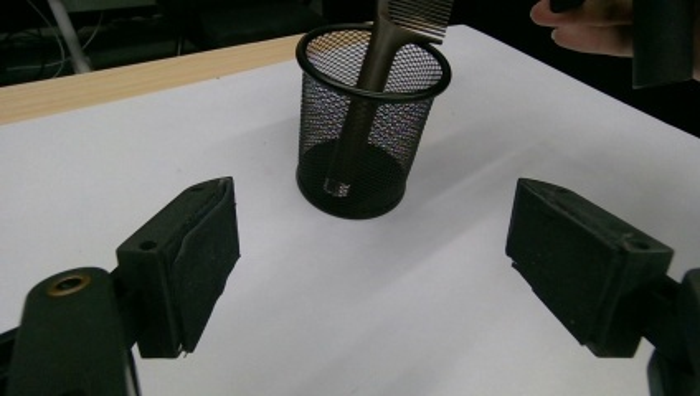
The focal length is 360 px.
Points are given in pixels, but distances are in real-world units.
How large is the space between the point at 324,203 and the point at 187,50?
1.04 metres

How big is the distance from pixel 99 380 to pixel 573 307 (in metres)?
0.09

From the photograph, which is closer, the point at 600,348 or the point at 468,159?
the point at 600,348

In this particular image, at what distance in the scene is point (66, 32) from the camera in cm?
126.5

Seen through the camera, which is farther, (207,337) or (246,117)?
(246,117)

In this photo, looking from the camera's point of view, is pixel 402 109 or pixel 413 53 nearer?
pixel 402 109

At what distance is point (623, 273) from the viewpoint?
0.07 metres

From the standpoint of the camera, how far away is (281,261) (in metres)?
0.22

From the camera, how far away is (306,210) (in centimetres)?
25.1

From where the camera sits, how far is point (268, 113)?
0.32 m

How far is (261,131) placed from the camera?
305 mm

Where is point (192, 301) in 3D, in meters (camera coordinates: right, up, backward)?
(-0.034, -0.022, -0.076)

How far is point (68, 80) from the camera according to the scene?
0.35 meters

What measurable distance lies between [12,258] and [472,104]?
1.279ft

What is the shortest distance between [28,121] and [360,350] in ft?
1.00

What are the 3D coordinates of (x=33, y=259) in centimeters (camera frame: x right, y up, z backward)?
(-17.7, -3.5, -19.9)

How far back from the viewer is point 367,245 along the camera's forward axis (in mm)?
236

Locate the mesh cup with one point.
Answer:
(373, 124)
